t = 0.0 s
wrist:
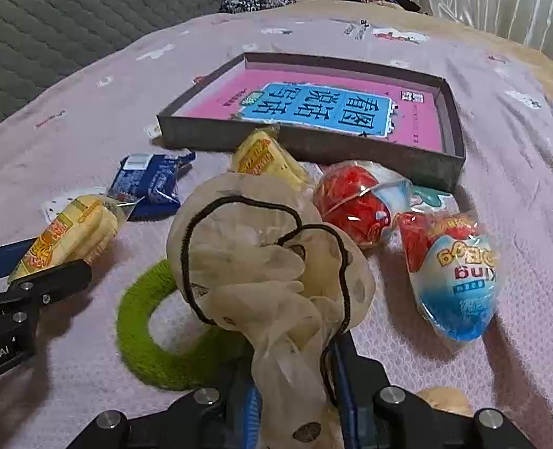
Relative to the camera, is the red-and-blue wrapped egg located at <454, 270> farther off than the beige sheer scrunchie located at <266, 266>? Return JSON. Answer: {"answer": true}
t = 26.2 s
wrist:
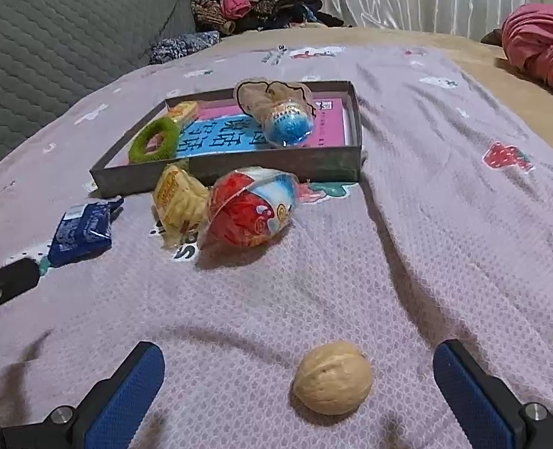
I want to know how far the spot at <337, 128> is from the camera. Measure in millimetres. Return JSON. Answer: {"answer_mm": 378}
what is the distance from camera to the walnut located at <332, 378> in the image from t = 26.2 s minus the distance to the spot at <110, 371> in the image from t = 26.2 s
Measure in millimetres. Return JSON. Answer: {"answer_mm": -32}
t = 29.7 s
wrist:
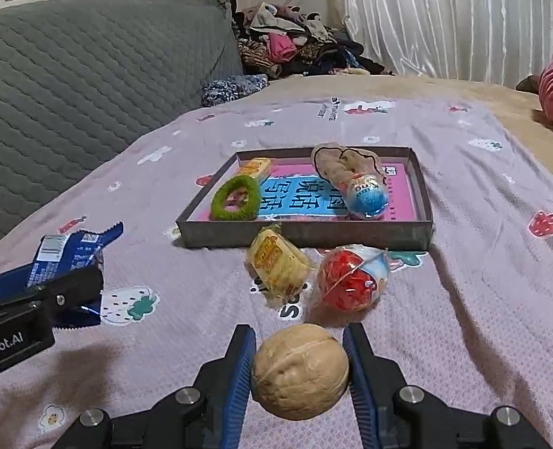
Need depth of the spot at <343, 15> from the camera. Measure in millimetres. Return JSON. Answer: {"answer_mm": 2173}
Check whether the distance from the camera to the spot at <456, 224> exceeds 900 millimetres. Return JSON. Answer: {"answer": false}
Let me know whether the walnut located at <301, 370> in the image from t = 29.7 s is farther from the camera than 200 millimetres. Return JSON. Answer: {"answer": false}
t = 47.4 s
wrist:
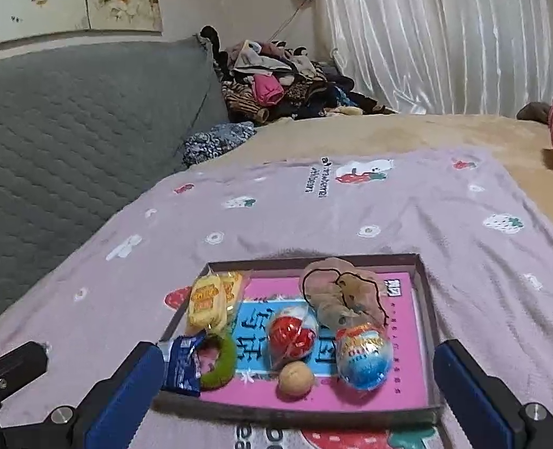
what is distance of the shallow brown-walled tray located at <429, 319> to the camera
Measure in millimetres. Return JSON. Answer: {"answer_mm": 314}
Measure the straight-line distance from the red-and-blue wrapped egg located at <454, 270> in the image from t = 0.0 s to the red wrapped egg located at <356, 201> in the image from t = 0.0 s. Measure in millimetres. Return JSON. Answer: {"answer_mm": 62}
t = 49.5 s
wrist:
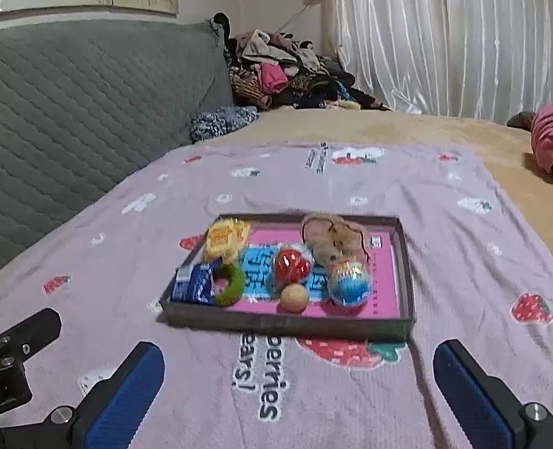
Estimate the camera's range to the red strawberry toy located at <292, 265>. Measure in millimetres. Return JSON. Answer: {"answer_mm": 400}
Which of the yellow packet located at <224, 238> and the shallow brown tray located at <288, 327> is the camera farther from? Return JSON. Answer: {"answer": "yellow packet"}
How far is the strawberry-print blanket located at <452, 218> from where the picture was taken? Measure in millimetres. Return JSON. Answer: {"answer_mm": 518}
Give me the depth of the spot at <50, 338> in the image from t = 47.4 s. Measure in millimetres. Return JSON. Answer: {"answer_mm": 403}
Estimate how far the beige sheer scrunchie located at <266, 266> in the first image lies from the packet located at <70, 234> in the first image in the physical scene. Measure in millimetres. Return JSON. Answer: {"answer_mm": 135}
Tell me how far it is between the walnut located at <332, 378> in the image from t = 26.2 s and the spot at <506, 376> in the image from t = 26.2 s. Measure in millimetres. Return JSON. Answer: {"answer_mm": 90}
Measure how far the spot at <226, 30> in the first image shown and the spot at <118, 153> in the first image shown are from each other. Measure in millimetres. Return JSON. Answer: {"answer_mm": 523}
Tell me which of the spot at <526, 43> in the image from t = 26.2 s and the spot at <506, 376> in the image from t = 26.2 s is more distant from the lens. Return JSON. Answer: {"answer": "spot at <526, 43> in the image from t = 26.2 s"}
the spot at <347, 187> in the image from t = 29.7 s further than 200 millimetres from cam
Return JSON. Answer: {"answer": true}
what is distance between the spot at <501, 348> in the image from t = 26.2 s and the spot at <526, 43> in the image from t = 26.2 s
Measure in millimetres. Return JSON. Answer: {"answer_mm": 868}
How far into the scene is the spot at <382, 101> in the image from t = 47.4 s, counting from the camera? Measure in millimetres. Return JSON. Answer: {"answer_mm": 2191}
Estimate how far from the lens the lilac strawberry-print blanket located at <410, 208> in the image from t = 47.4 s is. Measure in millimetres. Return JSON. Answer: {"answer_mm": 546}
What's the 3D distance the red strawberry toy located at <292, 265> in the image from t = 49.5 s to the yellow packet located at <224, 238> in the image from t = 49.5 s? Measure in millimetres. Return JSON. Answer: {"answer_mm": 115}
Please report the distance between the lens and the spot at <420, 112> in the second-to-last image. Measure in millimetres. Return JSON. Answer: {"answer_mm": 2082}
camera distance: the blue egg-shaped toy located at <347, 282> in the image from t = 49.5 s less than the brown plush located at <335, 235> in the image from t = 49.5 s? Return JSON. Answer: {"answer": true}
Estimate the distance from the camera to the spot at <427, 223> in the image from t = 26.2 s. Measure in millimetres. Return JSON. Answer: {"answer_mm": 221}
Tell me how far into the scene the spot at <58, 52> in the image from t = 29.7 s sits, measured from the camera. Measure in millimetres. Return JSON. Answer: {"answer_mm": 669}
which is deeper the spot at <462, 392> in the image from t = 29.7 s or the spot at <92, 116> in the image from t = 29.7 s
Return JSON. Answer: {"answer": "spot at <92, 116> in the image from t = 29.7 s"}
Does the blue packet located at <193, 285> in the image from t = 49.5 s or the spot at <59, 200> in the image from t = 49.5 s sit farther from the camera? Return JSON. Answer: {"answer": "spot at <59, 200> in the image from t = 49.5 s"}
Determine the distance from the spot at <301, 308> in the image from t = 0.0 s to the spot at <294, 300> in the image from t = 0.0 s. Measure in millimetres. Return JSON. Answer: {"answer_mm": 3}
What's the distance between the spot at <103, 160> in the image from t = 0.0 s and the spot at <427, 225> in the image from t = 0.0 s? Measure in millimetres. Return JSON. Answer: {"answer_mm": 312}
